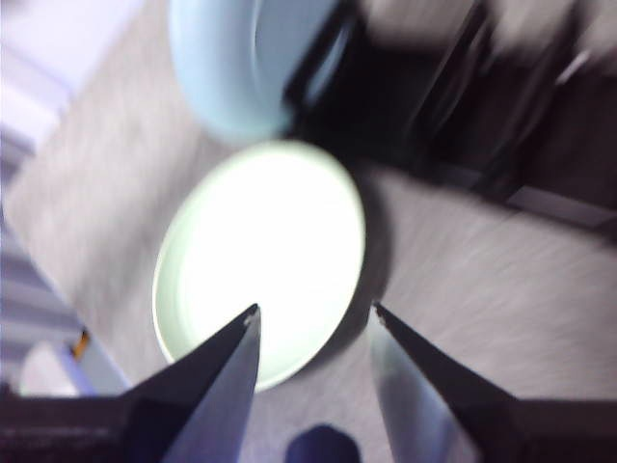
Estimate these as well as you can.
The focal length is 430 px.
(1) am i right that the rack at <463, 106> is further from camera than the point at <561, 274>
Write 1 for yes and 0 for no.
Solution: 1
(2) Measure the green plate at <265, 256> to the blue plate at <241, 68>, straight line.
Solution: 15.0 cm
(3) Distance from the point at <502, 302> to the rack at <463, 106>?
Solution: 13.5 cm
(4) How far back from the lens is the blue plate at <241, 68>?
Solution: 27.8 cm
(5) Quick one: the point at <475, 356> nearer the lens than the green plate at <265, 256>? Write 1 for yes and 0 for no.
Solution: 1
(6) Which one is closer to the lens, the point at <287, 148> or the point at <602, 114>, in this image?
Solution: The point at <602, 114>
(7) For this image, determine the depth of the point at <502, 302>.
Solution: 25.5 cm
